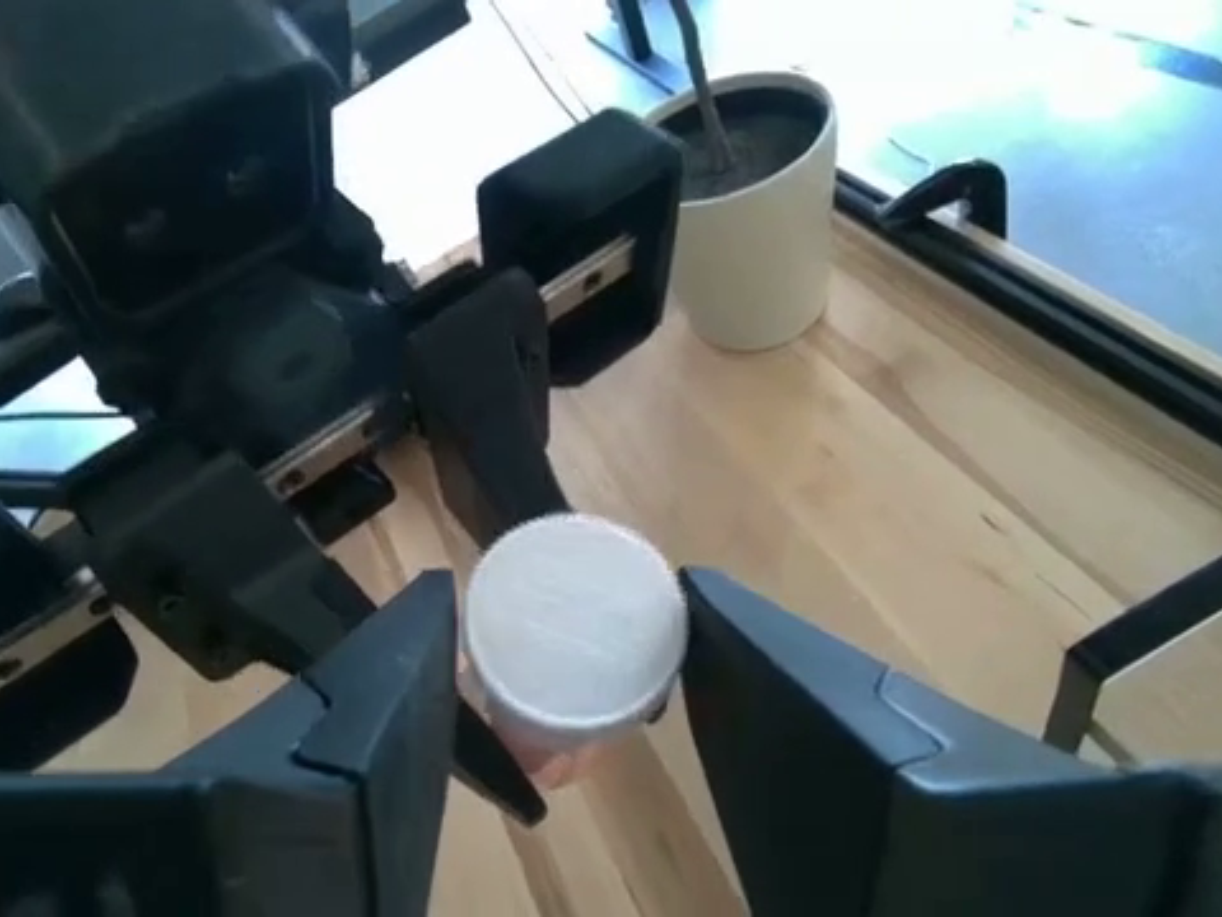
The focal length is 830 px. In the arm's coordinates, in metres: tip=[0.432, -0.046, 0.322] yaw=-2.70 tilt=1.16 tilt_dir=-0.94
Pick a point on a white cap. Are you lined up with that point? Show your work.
White cap: at (566, 612)
Where the gripper would land if lowered vertically: (581, 599)
Error right in the image ≈ 0.000 m
Error up in the image ≈ -0.005 m
Image right, in the arm's axes = (cos(yaw), sin(yaw)) = (cos(-2.70), sin(-2.70)) = (-0.904, -0.427)
Image up, in the arm's axes = (-sin(yaw), cos(yaw)) = (0.427, -0.904)
Move = error right × image right + error up × image up = 0.000 × (-0.904, -0.427) + (-0.005) × (0.427, -0.904) = (-0.002, 0.005) m
Target = tip + move = (0.432, -0.046) + (-0.002, 0.005) = (0.430, -0.041) m
Length of the move = √((-0.002)² + 0.005²) = 0.005 m
Lined up (within 0.02 m)? 0.005 < 0.02, so yes
